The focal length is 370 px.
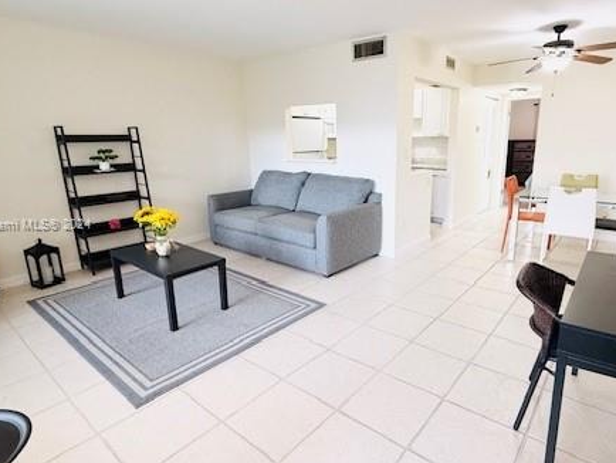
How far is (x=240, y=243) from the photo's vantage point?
4557 millimetres

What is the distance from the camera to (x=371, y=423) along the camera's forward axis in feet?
5.96

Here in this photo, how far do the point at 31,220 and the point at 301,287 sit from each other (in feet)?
8.88

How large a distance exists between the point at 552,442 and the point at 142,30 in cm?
456

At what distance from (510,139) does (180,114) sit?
769 cm

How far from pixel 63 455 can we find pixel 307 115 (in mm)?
4772

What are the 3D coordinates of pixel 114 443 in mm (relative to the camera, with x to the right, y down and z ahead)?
(-871, 974, 1850)

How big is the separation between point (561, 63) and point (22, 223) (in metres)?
5.37

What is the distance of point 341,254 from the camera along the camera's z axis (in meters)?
3.75

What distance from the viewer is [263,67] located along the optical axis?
5.09 meters

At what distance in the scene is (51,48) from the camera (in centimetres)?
383

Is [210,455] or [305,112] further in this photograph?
[305,112]

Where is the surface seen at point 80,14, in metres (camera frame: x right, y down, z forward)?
(-1.93, -1.88, 3.45)

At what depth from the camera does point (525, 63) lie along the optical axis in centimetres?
473

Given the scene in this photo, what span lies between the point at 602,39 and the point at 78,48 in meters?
5.51

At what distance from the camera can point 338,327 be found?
273cm

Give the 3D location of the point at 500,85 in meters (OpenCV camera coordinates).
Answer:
(2.86, -2.15, 5.17)

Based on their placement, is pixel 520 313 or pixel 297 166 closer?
pixel 520 313

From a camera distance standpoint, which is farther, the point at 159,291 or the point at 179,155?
the point at 179,155

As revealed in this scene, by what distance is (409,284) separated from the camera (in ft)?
11.2

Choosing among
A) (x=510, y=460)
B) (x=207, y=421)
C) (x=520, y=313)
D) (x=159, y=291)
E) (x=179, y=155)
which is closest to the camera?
(x=510, y=460)

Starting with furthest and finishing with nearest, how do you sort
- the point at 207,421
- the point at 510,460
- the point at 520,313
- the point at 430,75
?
the point at 430,75 → the point at 520,313 → the point at 207,421 → the point at 510,460

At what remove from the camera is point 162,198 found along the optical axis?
4.83m
